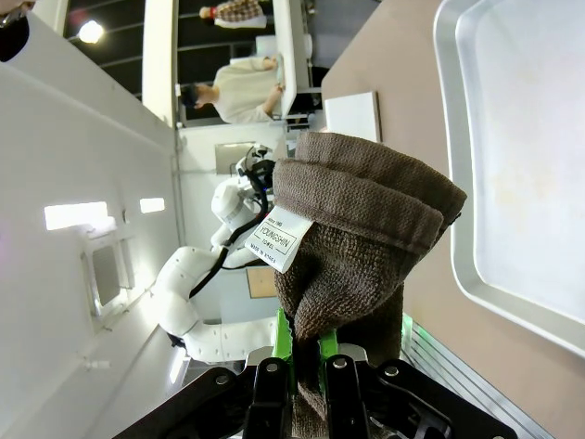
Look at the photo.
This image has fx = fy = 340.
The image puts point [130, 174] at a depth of 3.8 m.
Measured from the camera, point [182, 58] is 5.5 m away.
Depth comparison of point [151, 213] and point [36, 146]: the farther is point [151, 213].
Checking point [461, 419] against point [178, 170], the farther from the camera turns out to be point [178, 170].
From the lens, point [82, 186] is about 2.6 m away.
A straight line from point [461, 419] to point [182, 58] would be 6.5 m long.
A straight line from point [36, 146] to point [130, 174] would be 1.9 m long.
